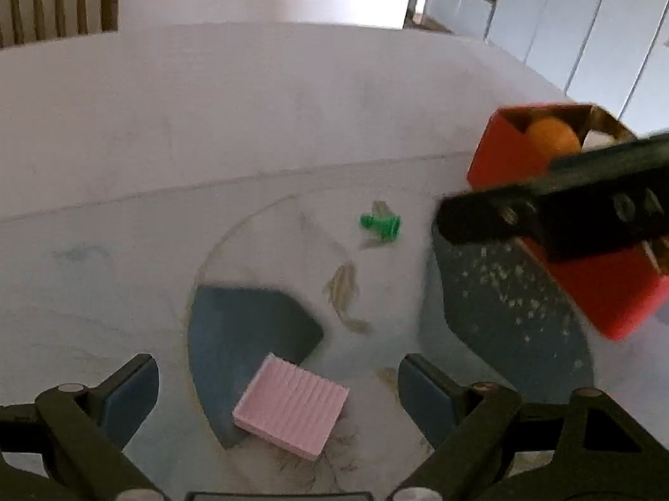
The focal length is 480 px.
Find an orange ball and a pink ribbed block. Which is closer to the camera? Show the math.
Orange ball: pixel (552, 136), depth ≈ 32.3 cm
Pink ribbed block: pixel (289, 407), depth ≈ 20.4 cm
Comparison: 20.4 < 32.3
Closer: pink ribbed block
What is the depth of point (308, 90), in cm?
42.7
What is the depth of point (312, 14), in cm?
120.7
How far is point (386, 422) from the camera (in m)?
0.21
